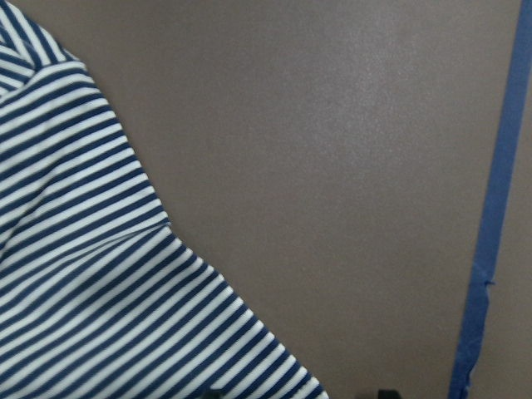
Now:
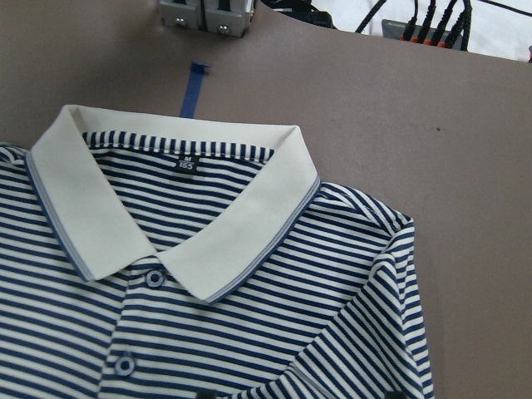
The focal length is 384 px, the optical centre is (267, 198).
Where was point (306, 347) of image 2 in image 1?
out of view
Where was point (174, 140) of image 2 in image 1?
out of view
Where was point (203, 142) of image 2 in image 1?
out of view
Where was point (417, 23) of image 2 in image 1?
out of view
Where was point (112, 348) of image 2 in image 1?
out of view
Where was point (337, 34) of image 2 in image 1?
out of view
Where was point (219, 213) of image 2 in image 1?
out of view
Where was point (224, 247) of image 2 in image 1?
out of view
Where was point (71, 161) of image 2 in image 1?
out of view
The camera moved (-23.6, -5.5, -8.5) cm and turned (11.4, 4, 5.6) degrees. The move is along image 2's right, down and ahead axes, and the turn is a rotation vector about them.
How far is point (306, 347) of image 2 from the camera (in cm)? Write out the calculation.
Match in image 1: out of view, so can't triangulate
Estimated depth: about 22.5 cm
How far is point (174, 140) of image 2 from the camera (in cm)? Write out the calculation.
Match in image 1: out of view, so can't triangulate
Estimated depth: about 25.7 cm
